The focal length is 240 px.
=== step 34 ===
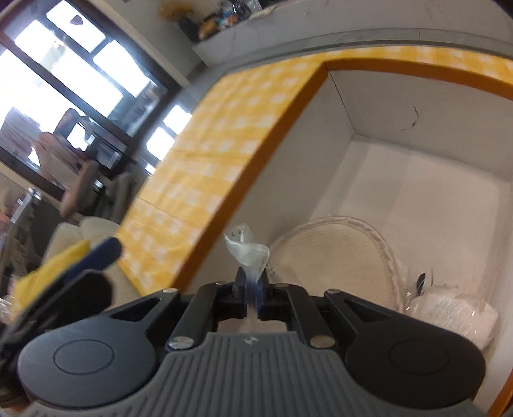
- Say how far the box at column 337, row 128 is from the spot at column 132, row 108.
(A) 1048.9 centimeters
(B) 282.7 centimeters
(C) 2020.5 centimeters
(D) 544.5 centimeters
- B
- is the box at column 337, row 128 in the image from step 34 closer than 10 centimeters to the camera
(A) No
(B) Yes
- A
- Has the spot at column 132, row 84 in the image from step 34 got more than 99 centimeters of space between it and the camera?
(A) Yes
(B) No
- A
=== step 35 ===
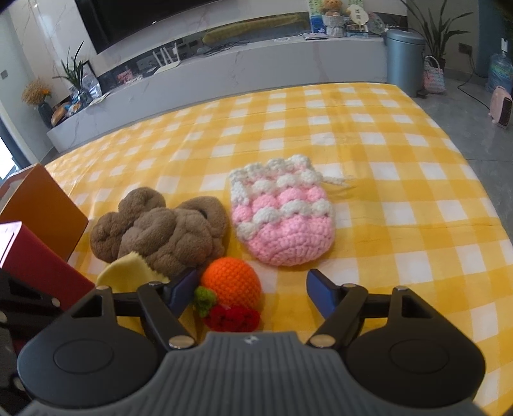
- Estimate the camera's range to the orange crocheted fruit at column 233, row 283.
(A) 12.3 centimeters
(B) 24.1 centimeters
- A
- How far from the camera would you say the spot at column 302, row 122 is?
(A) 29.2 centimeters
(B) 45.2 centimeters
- A
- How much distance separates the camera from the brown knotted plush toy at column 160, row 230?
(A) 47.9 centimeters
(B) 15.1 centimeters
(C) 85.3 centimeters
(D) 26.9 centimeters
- B
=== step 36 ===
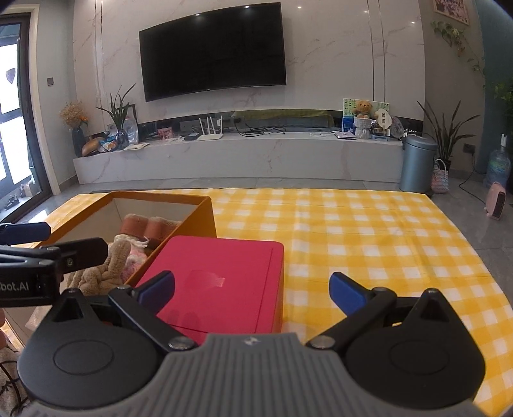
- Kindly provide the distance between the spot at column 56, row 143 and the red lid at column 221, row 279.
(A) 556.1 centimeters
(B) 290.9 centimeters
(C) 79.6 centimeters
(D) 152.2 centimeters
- B
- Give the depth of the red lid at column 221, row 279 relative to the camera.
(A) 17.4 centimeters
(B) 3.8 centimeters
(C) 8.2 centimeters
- A
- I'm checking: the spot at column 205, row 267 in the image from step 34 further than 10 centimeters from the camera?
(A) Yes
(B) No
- A
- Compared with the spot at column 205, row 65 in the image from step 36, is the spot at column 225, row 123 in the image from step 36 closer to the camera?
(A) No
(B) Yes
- A
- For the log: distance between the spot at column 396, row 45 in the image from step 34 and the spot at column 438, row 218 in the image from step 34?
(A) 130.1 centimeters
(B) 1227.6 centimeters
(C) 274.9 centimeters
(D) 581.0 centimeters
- A
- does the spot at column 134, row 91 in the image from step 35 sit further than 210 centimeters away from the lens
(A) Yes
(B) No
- B
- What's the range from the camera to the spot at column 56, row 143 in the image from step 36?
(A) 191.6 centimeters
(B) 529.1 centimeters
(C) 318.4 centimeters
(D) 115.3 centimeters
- A
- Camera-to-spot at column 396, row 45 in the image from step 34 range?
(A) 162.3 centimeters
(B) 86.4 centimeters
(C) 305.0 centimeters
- B
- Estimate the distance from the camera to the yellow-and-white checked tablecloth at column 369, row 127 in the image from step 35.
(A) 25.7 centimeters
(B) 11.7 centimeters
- A
